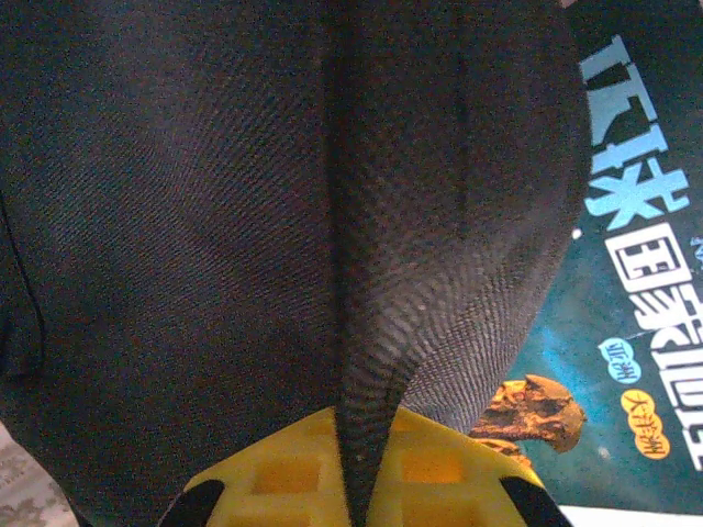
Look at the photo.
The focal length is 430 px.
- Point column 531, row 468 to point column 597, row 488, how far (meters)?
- It comes to 0.024m.
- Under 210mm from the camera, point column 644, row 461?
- Yep
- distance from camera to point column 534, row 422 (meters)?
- Depth: 0.169m.
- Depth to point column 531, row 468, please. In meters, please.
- I'd estimate 0.173m.
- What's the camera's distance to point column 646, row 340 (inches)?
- It's 5.4in away.
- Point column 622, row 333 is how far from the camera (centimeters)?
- 14.1cm or so.
